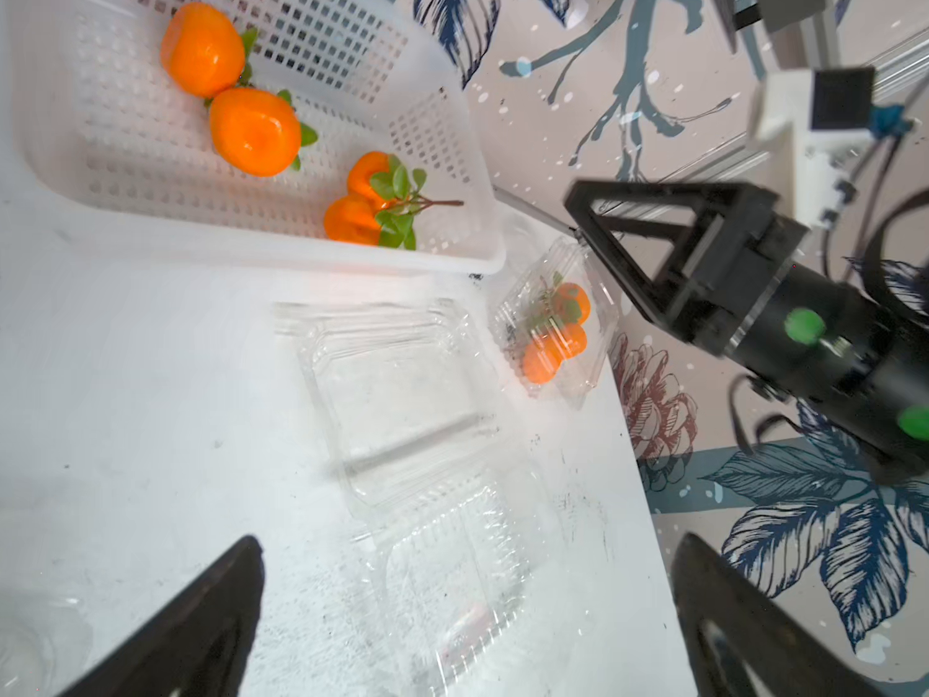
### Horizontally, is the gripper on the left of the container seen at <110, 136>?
No.

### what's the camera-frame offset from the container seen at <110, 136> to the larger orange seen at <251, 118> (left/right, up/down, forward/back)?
Right: 86 mm, then up: 21 mm, then forward: 21 mm.

